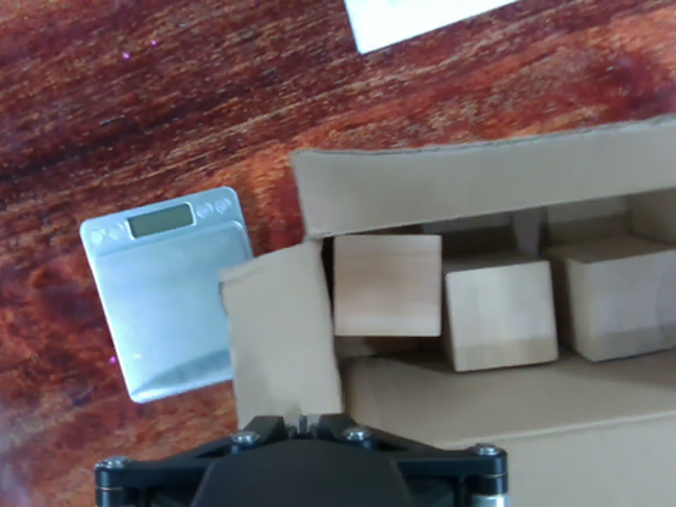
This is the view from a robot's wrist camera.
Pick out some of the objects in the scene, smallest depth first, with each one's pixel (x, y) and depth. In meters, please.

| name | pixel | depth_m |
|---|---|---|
| wooden block | [385, 285] | 0.363 |
| wooden block | [500, 307] | 0.371 |
| silver digital scale | [155, 268] | 0.420 |

